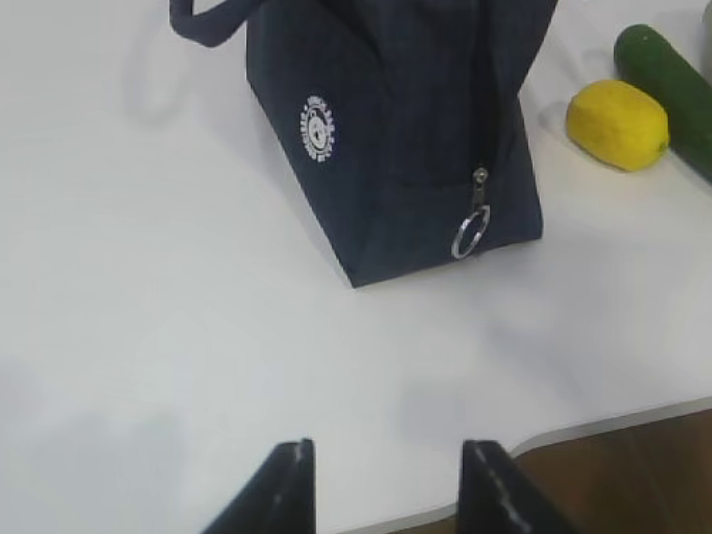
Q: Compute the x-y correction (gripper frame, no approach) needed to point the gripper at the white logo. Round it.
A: 3 centimetres to the left, then 3 centimetres up
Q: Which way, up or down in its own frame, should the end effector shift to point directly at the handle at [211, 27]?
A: up
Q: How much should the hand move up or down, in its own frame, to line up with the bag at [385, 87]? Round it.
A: 5 centimetres up
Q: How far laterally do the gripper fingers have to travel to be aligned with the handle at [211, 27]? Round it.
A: 8 centimetres to the left
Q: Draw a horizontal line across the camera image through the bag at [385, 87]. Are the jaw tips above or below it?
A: below
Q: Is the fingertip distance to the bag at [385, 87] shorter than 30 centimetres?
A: yes
